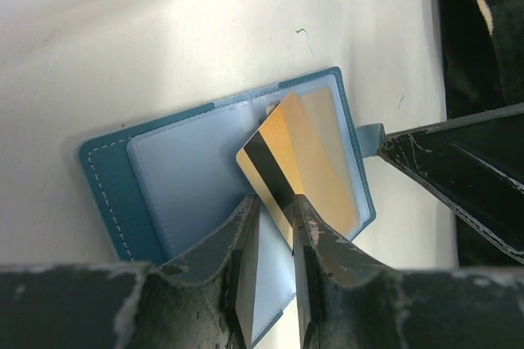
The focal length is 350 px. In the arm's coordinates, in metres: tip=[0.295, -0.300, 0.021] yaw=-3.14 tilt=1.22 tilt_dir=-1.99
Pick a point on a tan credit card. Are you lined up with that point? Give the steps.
Tan credit card: pixel (285, 162)
Spot straight below the gripper: (264, 202)
Error right in the image ~ 0.013 m
Error up in the image ~ 0.020 m
Image right, in the arm's axes = (cos(yaw), sin(yaw)) = (cos(-3.14), sin(-3.14)) = (-1.000, -0.002)
Image up, in the arm's axes = (-sin(yaw), cos(yaw)) = (0.002, -1.000)
Move = error right * image right + error up * image up = 0.013 * (-1.000, -0.002) + 0.020 * (0.002, -1.000) = (-0.013, -0.020) m
Target = tip + move = (0.295, -0.300) + (-0.013, -0.020) = (0.282, -0.320) m
Distance to move = sqrt((-0.013)**2 + (-0.020)**2) = 0.024 m
Lined up (within 0.02 m)? 0.024 >= 0.02, so no
